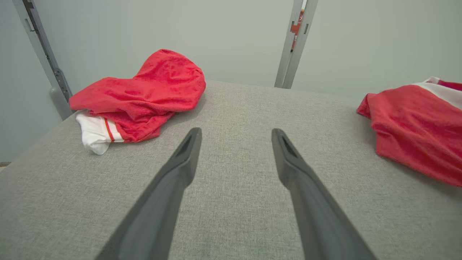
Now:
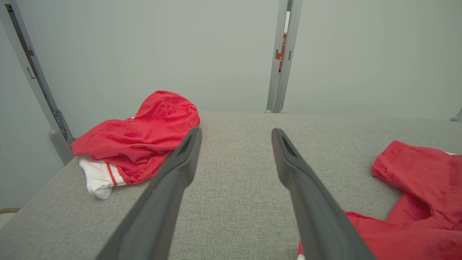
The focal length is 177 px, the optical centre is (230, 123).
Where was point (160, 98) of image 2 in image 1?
[164, 57]
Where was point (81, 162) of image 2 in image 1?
[78, 116]
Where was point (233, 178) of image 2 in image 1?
[237, 146]
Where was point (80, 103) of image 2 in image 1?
[81, 64]
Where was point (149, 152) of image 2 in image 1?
[150, 111]
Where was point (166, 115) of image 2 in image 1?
[170, 76]
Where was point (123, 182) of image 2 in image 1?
[121, 139]
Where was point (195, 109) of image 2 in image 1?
[201, 73]
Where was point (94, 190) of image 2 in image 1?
[90, 144]
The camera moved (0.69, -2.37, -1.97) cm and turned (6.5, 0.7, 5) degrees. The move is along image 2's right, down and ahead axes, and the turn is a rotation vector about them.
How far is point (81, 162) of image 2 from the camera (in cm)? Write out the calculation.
Same point in image 1: (78, 116)
Lens distortion: too large to triangulate
Depth ~ 26.9 cm
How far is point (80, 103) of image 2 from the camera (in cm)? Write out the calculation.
Same point in image 1: (81, 64)
Lens distortion: too large to triangulate
Depth ~ 78.1 cm
